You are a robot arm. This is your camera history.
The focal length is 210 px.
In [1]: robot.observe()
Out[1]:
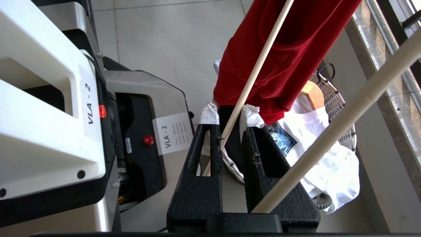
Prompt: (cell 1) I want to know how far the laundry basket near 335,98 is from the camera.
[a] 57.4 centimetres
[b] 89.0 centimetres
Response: a

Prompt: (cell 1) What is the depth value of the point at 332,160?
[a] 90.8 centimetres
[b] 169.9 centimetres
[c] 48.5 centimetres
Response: c

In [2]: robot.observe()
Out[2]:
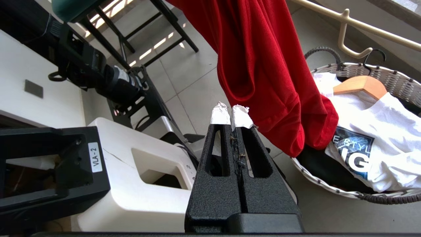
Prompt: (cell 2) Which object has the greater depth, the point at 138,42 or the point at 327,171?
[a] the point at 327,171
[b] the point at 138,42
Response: b

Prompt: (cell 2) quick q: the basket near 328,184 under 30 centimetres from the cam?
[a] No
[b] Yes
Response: a

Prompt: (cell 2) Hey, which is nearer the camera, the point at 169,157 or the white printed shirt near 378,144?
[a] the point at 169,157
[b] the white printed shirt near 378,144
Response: a

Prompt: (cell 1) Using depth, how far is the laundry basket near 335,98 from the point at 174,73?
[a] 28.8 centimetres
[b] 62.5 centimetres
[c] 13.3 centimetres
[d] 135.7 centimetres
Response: b

